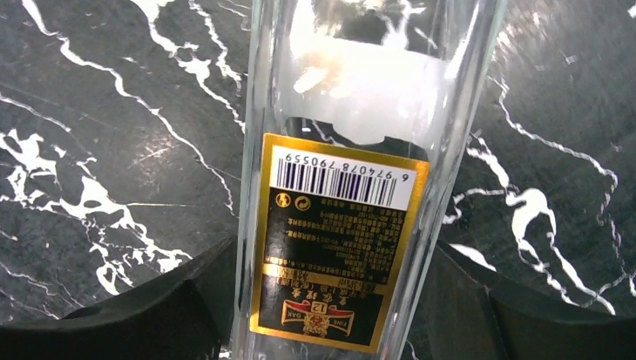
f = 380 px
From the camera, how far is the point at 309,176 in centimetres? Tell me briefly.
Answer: In camera coordinates, the point at 309,176 has a depth of 10.7 cm.
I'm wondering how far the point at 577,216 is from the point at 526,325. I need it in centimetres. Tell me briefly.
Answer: The distance of the point at 526,325 from the point at 577,216 is about 13.2 cm.
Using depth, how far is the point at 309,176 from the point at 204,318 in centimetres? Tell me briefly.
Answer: The Euclidean distance from the point at 309,176 to the point at 204,318 measures 4.9 cm.
